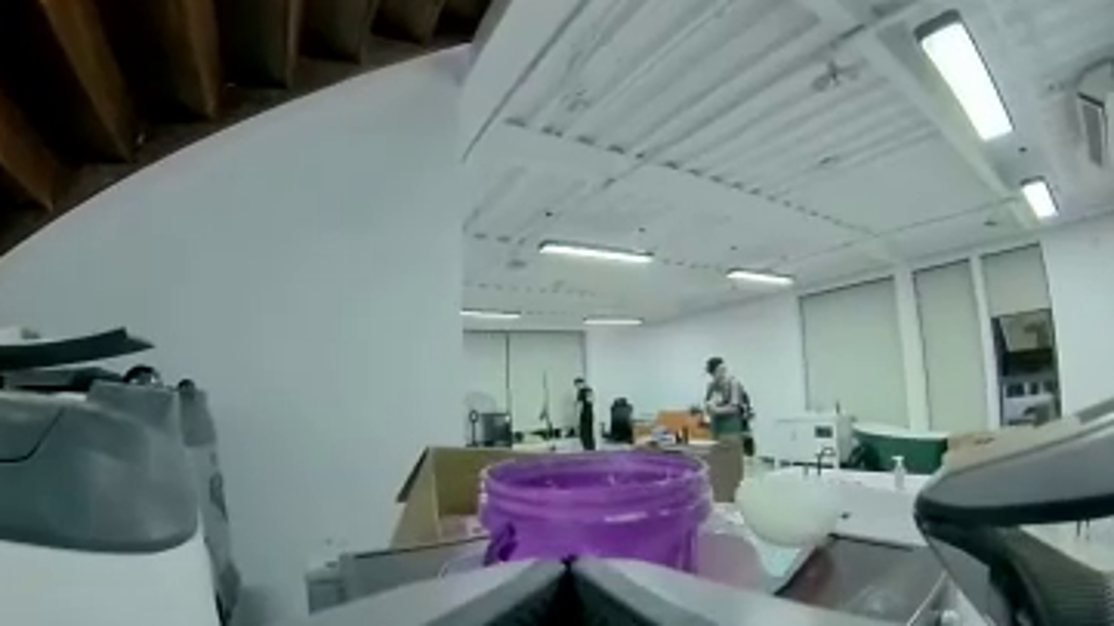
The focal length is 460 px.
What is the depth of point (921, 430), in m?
4.421
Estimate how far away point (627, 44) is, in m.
1.929
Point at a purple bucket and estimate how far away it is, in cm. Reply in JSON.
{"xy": [550, 507], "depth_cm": 26.3}
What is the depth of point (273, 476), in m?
1.331
